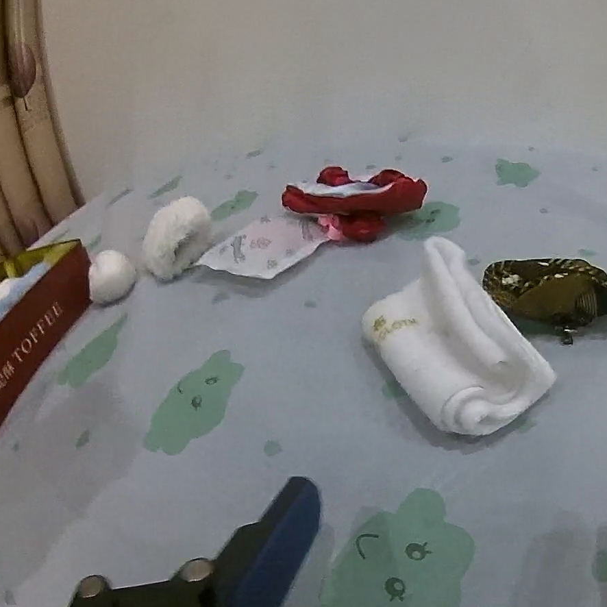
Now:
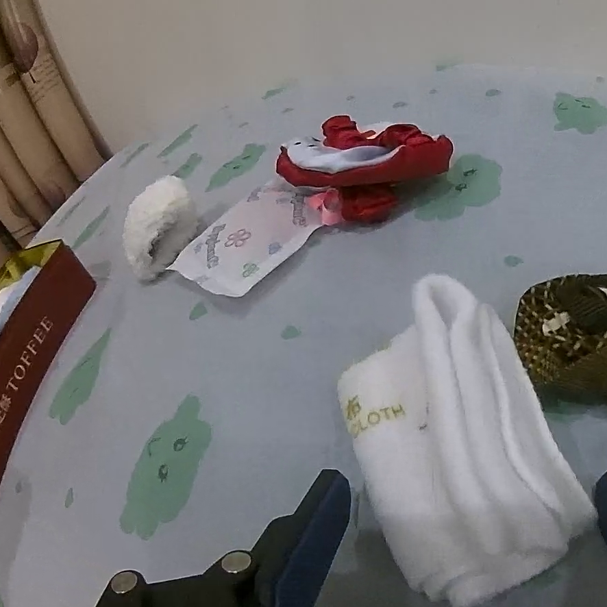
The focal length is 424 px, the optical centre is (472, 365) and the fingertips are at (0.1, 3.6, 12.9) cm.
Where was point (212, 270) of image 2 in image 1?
[239, 264]
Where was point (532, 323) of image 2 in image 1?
[494, 282]
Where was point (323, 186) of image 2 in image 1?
[327, 213]
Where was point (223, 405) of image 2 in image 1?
[253, 352]
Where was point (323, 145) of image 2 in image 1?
[325, 184]
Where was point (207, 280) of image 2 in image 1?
[236, 270]
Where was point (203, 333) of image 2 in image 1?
[228, 310]
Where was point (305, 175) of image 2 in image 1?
[314, 203]
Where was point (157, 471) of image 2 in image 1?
[190, 401]
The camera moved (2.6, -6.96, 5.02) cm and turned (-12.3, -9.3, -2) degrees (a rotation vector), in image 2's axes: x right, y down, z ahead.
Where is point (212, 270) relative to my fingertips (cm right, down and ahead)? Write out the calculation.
Same point in image 1: (239, 264)
Lens distortion: significant, but it mostly cancels in the depth
Corrected for the turn = (239, 264) rotated by (12.3, 9.3, 2) degrees = (313, 165)
Shift in y = 165 - 270 = -105 px
Pixels from centre = 165 - 365 = -200 px
Depth = (focal length · move down - pixels from centre · move ahead) / shift = (424 · (-6.96) - (-200) · 5.02) / (-105) = (-2951.04 - (-1004)) / (-105) = -1947.04 / (-105) = 18.5 cm
Right of the camera ≈ -13.5 cm
Down from the camera ≈ -4.9 cm
From the fingertips = (right, down, depth) - fingertips = (-13.5, -4.9, 18.5) - (0.1, 3.6, 12.9) = (-13.6, -8.5, 5.6) cm
Between the fingers? no
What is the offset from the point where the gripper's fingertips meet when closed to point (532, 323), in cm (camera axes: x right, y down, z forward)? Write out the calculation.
Same point in image 1: (494, 282)
Lens distortion: small
Corrected for the turn = (494, 282) rotated by (12.3, 9.3, 2) degrees = (573, 180)
Shift in y = 180 - 323 = -143 px
Pixels from centre = 180 - 365 = -185 px
Depth = (focal length · move down - pixels from centre · move ahead) / shift = (424 · (-6.96) - (-185) · 5.02) / (-143) = (-2951.04 - (-928.7)) / (-143) = -2022.34 / (-143) = 14.1 cm
Right of the camera = (x - centre x) · depth / focal length = (532 - 472) · 14.1 / 424 = 2.0 cm
Down from the camera = (y - centre y) · depth / focal length = (323 - 365) · 14.1 / 424 = -1.4 cm
From the fingertips = (right, down, depth) - fingertips = (2.0, -1.4, 14.1) - (0.1, 3.6, 12.9) = (1.9, -5.0, 1.2) cm
Between the fingers? no
